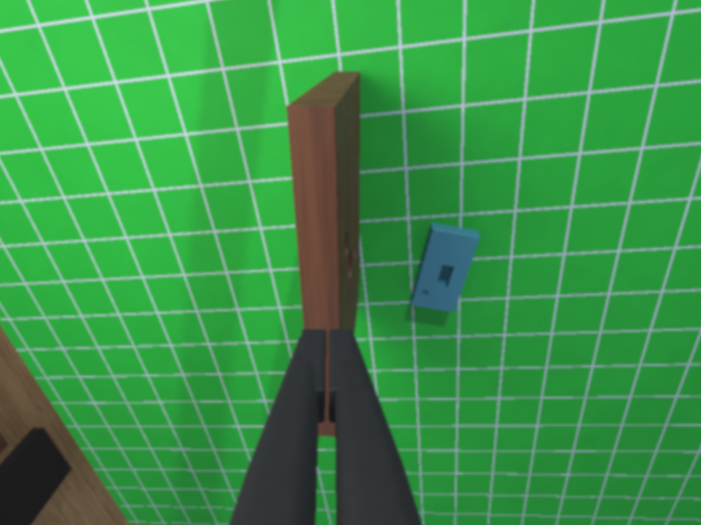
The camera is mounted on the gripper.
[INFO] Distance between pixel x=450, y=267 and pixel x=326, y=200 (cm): 22.5
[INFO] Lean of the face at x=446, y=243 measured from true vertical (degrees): 90
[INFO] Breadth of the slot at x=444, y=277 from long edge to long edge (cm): 1.1
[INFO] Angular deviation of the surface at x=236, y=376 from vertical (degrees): 90
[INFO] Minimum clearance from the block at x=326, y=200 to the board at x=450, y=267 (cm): 5.1
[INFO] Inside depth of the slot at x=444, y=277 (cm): 1.0
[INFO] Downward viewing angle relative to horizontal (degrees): 60
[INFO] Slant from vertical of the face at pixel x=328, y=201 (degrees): 90
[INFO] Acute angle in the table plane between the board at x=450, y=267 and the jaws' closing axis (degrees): 83
